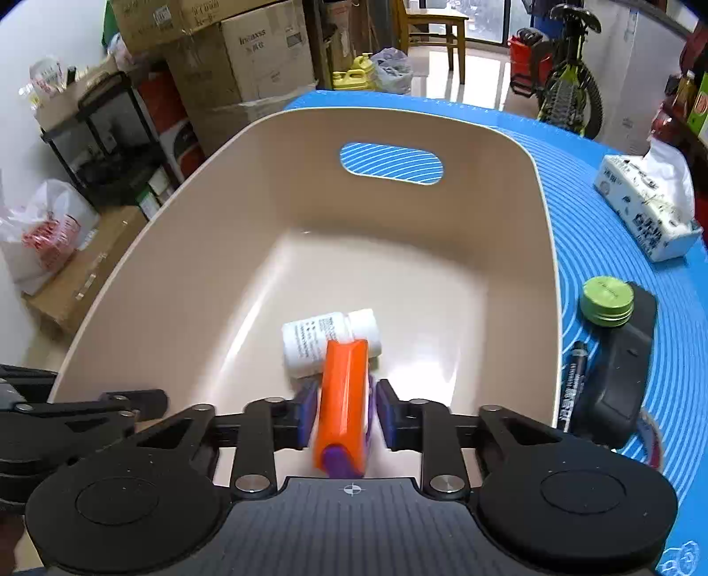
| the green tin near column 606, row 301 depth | 8.1 inches |
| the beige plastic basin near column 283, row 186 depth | 10.2 inches |
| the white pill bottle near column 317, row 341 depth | 8.0 inches |
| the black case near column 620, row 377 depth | 6.6 inches |
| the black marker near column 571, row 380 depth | 7.8 inches |
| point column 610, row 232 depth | 11.0 inches |
